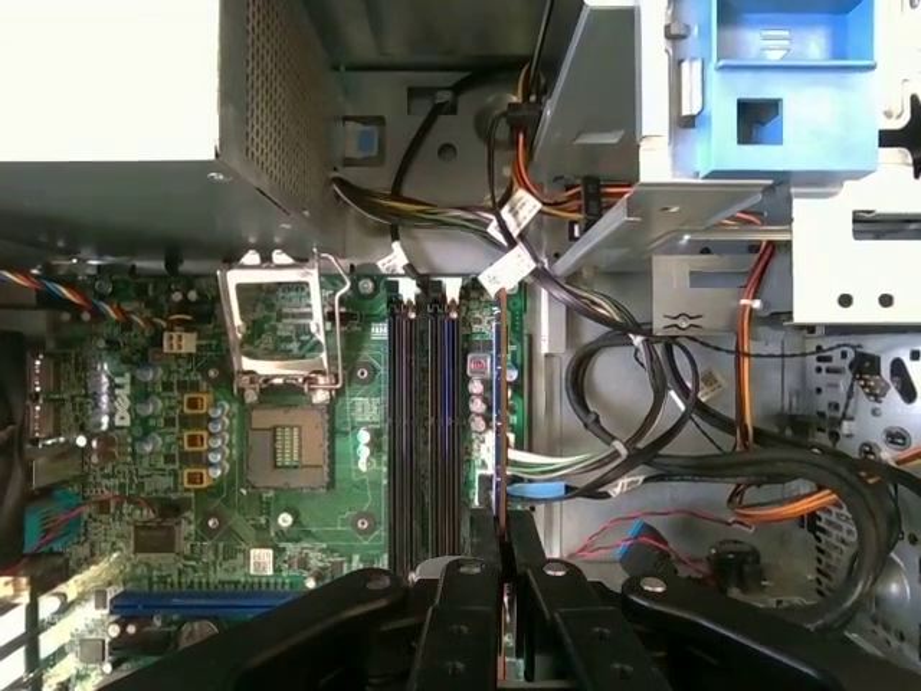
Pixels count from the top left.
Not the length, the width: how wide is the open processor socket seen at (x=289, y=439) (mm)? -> About 39 millimeters across.
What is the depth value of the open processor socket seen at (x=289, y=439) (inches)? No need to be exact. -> Looks like 11 inches.
